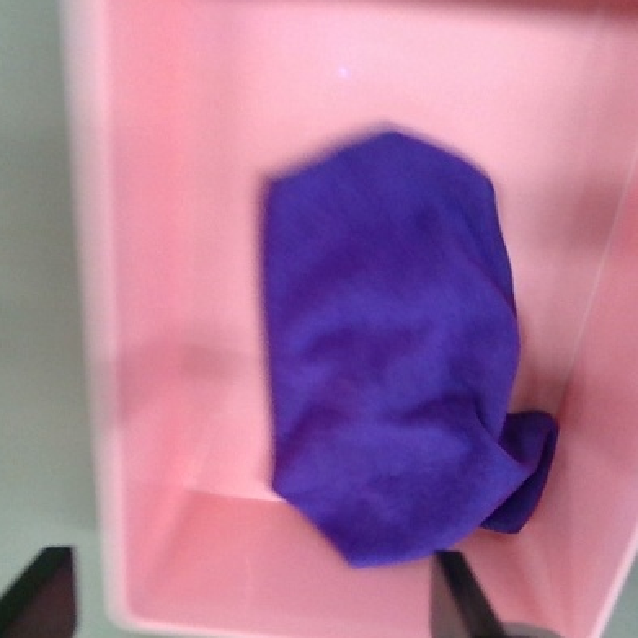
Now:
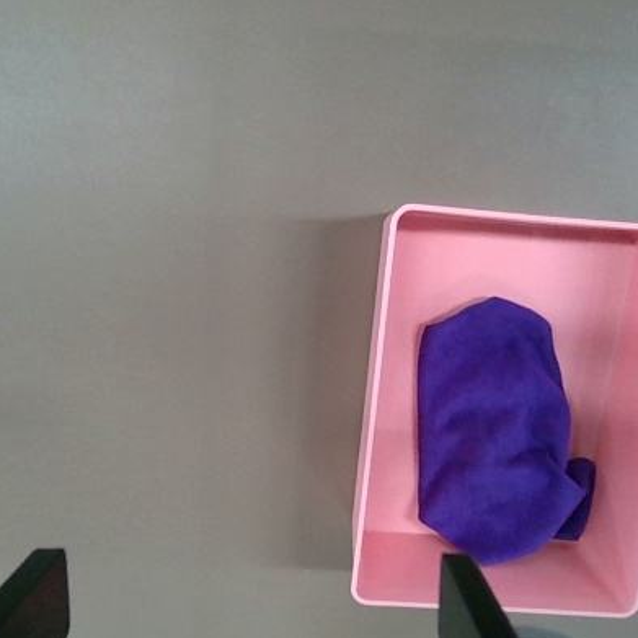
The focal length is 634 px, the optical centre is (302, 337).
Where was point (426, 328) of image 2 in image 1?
[270, 184]
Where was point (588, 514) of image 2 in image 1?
[538, 496]
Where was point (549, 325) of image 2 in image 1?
[491, 183]
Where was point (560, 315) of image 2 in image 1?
[516, 162]
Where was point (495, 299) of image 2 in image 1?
[394, 134]
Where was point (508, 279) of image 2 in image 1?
[421, 92]
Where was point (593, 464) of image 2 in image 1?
[553, 421]
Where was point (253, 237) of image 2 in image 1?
out of view
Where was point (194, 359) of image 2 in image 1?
out of view
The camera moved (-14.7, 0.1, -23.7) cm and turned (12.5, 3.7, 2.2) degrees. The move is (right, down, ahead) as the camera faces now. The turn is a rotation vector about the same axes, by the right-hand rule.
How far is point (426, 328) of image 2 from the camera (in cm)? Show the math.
In image 1: (270, 184)
Lens distortion: small
Without the rotation = (270, 184) rotated by (-12.5, -3.7, -2.2) degrees = (227, 327)
Disparity in x = 227 - 426 = -199 px
Pixels from centre = 227 - 302 = -75 px
Depth = (focal length * move right - pixels from centre * move ahead) / disparity = (634 * (-14.7) - (-75) * (-23.7)) / (-199) = (-9319.8 - 1777.5) / (-199) = -11097.3 / (-199) = 55.8 cm
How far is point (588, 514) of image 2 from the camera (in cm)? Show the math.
In image 1: (538, 496)
Lens distortion: small
Without the rotation = (538, 496) rotated by (-12.5, -3.7, -2.2) degrees = (518, 639)
Disparity in y = 639 - 514 = 125 px
Pixels from centre = 639 - 337 = 302 px
Depth = (focal length * move down - pixels from centre * move ahead) / disparity = (634 * 0.1 - 302 * (-23.7)) / 125 = (63.4 - (-7157.4)) / 125 = 7220.8 / 125 = 57.8 cm
